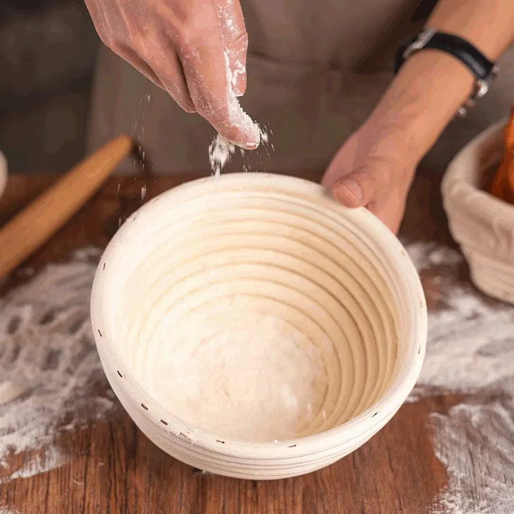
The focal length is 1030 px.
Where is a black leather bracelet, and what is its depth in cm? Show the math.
Pixel: (456, 51)
Endpoints: (412, 40), (492, 77)
Size in pixels = √((492 − 412)² + (77 − 40)²) = 88 px
Physical size ≈ 6.3 cm
Depth = focal length × physical size / size in pixels = 1030 × 6.3 / 88 = 73.7 cm
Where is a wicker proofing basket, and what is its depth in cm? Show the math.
Pixel: (279, 283)
Endpoints: (94, 283), (423, 355)
Size in pixels = √((423 − 94)² + (355 − 283)²) = 337 px
Physical size ≈ 21.0 cm
Depth = focal length × physical size / size in pixels = 1030 × 21.0 / 337 = 64.2 cm
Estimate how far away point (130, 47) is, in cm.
54.9
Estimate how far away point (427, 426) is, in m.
0.652
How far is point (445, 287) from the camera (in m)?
0.723
